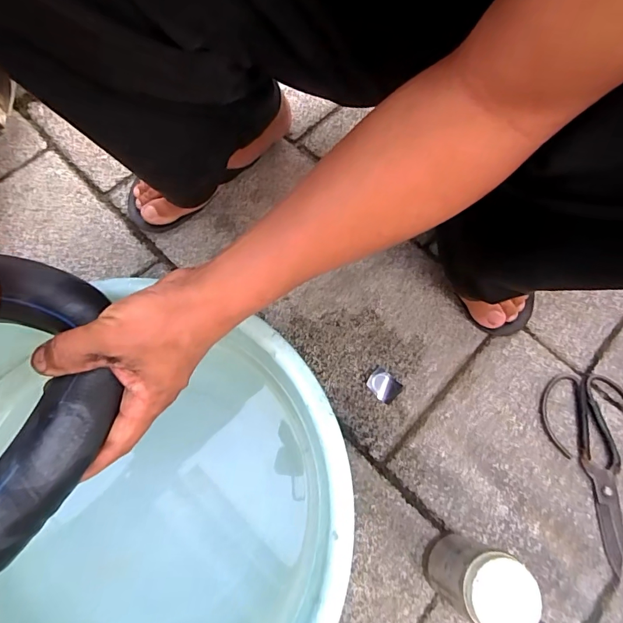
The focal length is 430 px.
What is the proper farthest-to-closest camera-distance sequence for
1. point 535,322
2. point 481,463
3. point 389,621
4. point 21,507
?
point 535,322 > point 481,463 > point 389,621 > point 21,507

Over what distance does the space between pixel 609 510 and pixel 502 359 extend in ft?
0.616

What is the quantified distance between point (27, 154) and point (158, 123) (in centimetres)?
35.9

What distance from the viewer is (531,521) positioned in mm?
454

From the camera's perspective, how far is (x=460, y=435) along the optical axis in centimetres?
48.7

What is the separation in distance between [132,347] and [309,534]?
0.738 ft

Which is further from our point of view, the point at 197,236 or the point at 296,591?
the point at 197,236

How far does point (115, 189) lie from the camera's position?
0.606m

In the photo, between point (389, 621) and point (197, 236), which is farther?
point (197, 236)

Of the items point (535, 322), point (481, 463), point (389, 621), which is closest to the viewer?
point (389, 621)

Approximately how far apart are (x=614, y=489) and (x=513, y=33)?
1.535 ft

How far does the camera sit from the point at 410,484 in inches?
18.54

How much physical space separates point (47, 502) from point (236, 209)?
1.342ft

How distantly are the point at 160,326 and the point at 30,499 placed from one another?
0.139 meters

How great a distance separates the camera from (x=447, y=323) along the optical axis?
53.3cm

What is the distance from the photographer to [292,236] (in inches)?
11.78

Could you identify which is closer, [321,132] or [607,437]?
[607,437]

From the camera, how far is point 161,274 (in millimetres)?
569

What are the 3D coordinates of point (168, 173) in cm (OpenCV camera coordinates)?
(-14.7, -14.3, 44.8)

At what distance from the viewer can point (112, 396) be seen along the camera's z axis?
32.0cm

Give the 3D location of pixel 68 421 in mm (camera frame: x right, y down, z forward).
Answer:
(-165, 74, 299)

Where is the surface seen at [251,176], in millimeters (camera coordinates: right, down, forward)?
(-85, -192, 610)

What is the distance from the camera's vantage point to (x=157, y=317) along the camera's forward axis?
0.296 metres
